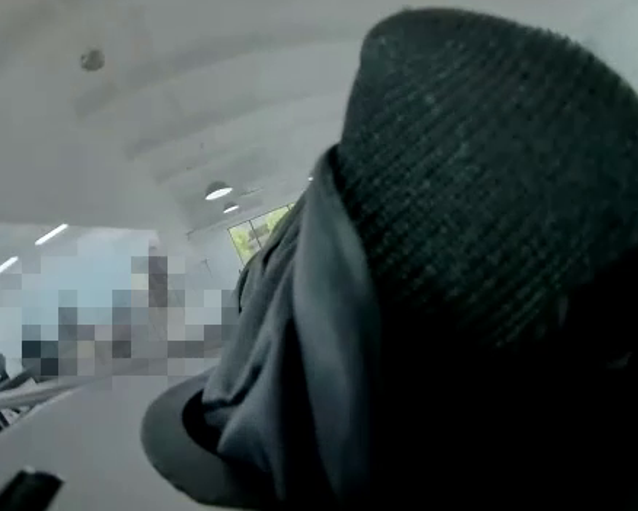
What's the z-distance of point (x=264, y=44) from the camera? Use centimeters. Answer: Maybe 222.5 centimeters.
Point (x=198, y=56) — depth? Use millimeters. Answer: It's 1911 millimeters away.
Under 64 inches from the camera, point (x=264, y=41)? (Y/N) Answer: N
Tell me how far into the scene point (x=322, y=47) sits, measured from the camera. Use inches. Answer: I'd estimate 107.0 inches.
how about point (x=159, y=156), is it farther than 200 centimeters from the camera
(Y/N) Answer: Y
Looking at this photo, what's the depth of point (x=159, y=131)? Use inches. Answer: Depth: 113.5 inches.
